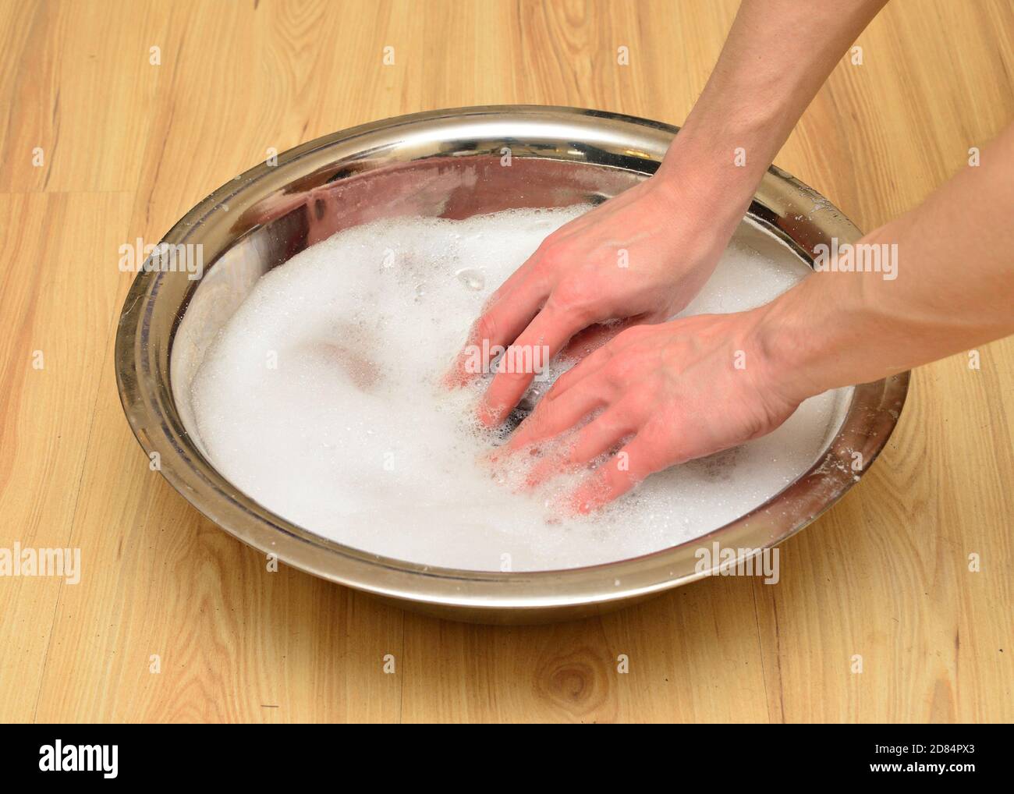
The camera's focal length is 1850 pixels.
[INFO] the stainless steel bowl longest visible dimension: 0.48 m.
